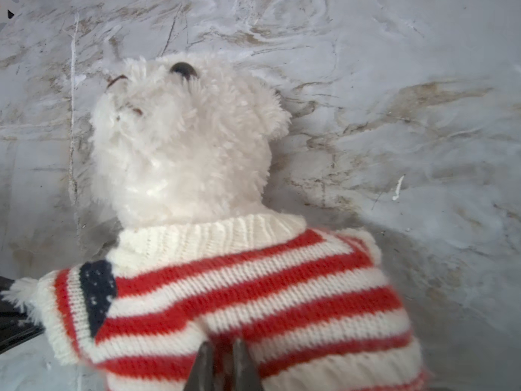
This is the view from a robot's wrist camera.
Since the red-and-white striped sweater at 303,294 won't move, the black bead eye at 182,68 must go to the right in the image to meet it.
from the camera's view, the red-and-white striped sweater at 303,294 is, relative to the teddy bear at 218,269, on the right.
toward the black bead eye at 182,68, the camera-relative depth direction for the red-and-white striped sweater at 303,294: farther
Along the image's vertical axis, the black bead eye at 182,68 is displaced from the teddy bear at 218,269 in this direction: up.
